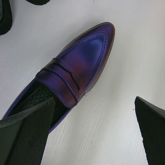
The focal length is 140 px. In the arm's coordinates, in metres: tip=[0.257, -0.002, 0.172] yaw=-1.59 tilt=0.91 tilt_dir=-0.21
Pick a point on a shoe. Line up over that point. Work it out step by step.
Shoe: pixel (76, 65)
Spot straight below the gripper: (81, 93)
Error right in the image ~ -0.009 m
Error up in the image ~ 0.050 m
Image right, in the arm's axes = (cos(yaw), sin(yaw)) = (cos(-1.59), sin(-1.59)) = (-0.019, -1.000)
Image up, in the arm's axes = (-sin(yaw), cos(yaw)) = (1.000, -0.019)
Move = error right * image right + error up * image up = -0.009 * (-0.019, -1.000) + 0.050 * (1.000, -0.019) = (0.050, 0.008) m
Goal = tip + move = (0.257, -0.002) + (0.050, 0.008) = (0.307, 0.006) m
Length of the move = sqrt(0.050**2 + 0.008**2) = 0.051 m
Lined up to begin with (within 0.02 m)? 0.051 >= 0.02, so no
